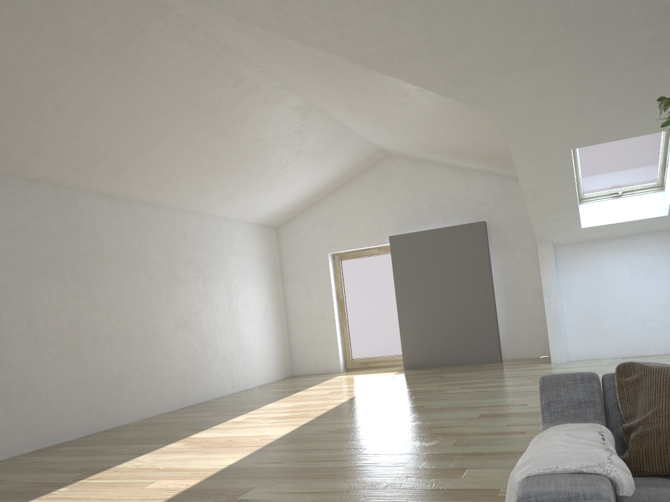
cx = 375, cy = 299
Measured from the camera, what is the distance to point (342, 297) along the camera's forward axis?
34.7 feet

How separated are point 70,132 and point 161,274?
97.0 inches

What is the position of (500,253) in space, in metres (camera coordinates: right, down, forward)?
(2.03, -0.73, 9.40)

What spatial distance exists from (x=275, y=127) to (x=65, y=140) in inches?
98.6

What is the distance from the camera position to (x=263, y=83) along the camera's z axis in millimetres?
6402

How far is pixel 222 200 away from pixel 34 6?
4508 mm

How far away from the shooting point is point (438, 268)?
31.0 ft

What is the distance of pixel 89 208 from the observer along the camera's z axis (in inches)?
266

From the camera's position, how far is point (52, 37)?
4546 mm

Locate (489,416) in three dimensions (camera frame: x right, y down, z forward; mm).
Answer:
(969, 995, 4912)

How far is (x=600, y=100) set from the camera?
5.48 m

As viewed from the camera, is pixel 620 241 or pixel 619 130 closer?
pixel 619 130

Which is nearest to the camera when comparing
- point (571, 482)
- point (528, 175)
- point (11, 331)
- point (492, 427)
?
point (571, 482)

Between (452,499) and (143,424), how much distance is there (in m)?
4.89

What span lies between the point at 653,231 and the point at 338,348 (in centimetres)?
542

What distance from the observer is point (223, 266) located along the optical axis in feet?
29.9

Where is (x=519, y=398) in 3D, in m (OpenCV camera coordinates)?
(1.40, 0.97, 5.64)

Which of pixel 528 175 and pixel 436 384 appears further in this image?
pixel 436 384

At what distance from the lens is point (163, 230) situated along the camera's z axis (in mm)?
7910

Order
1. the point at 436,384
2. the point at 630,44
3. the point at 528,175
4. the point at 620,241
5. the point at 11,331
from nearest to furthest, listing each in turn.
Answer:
the point at 630,44 → the point at 11,331 → the point at 528,175 → the point at 436,384 → the point at 620,241

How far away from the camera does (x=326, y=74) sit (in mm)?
5726

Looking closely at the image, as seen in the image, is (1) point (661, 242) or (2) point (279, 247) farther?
(2) point (279, 247)

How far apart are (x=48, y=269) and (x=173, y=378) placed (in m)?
2.23
